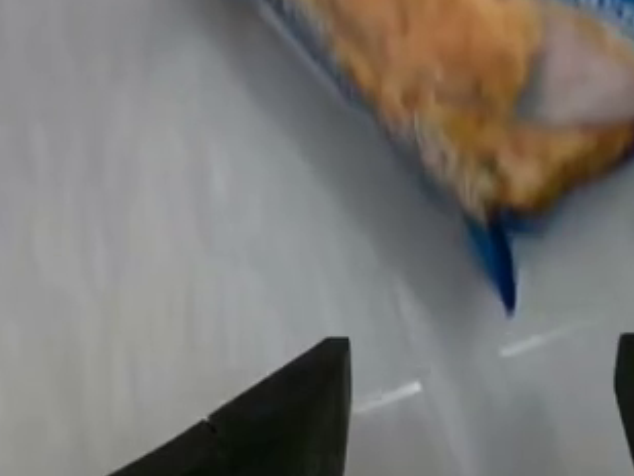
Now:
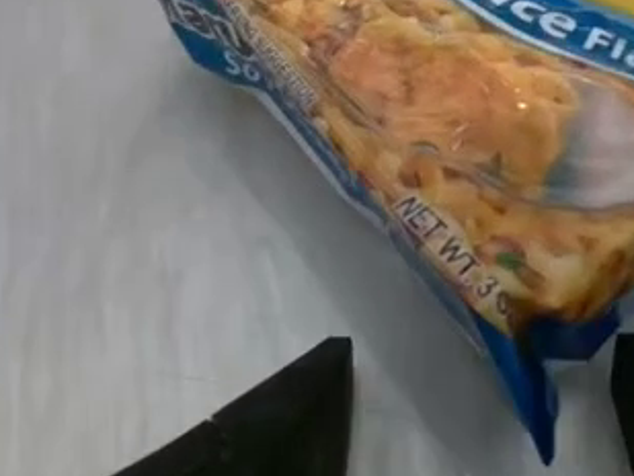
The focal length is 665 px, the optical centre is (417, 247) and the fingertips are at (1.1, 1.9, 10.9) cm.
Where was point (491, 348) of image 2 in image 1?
[471, 235]
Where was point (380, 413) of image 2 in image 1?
[373, 276]
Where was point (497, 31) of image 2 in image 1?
out of view
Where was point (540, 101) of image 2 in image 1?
[511, 34]
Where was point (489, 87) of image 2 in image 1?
[470, 21]
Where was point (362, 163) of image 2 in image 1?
[371, 88]
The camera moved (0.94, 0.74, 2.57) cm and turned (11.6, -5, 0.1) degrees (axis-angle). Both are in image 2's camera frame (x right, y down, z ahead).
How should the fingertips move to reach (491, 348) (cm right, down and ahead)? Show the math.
Same point in image 1: (471, 235)
Lens distortion: small
Without the rotation = (471, 235) rotated by (-11.6, 5, -0.1) degrees = (532, 372)
Shift in x = 532 − 491 = 41 px
Pixels from centre = 532 − 417 = 115 px
Depth = (focal length × move right − pixels from centre × move ahead) ÷ shift = (665 × 0.94 − 115 × 2.57) ÷ 41 = (625.1 − 295.55) ÷ 41 = 329.55 ÷ 41 = 8.0 cm
Right of the camera = (x − centre x) × depth ÷ focal length = (491 − 417) × 8.0 ÷ 665 = 0.9 cm
Down from the camera = (y − centre y) × depth ÷ focal length = (348 − 247) × 8.0 ÷ 665 = 1.2 cm
From the fingertips = (right, down, depth) − fingertips = (0.9, 1.2, 8.0) − (1.1, 1.9, 10.9) = (-0.2, -0.7, -2.9) cm
If I closed now, would that point be between the fingertips? maybe
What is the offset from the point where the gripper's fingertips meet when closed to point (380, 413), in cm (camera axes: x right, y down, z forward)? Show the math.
Same point in image 1: (373, 276)
Lens distortion: small
Without the rotation = (373, 276) rotated by (-11.6, 5, -0.1) degrees = (431, 414)
Shift in x = 431 − 380 = 51 px
Pixels from centre = 431 − 417 = 14 px
Depth = (focal length × move right − pixels from centre × move ahead) ÷ shift = (665 × 0.94 − 14 × 2.57) ÷ 51 = (625.1 − 35.98) ÷ 51 = 589.12 ÷ 51 = 11.6 cm
Right of the camera = (x − centre x) × depth ÷ focal length = (380 − 417) × 11.6 ÷ 665 = -0.6 cm
Down from the camera = (y − centre y) × depth ÷ focal length = (413 − 247) × 11.6 ÷ 665 = 2.9 cm
From the fingertips = (right, down, depth) − fingertips = (-0.6, 2.9, 11.6) − (1.1, 1.9, 10.9) = (-1.7, 1.0, 0.7) cm
If I closed now, would that point be between the fingertips? maybe
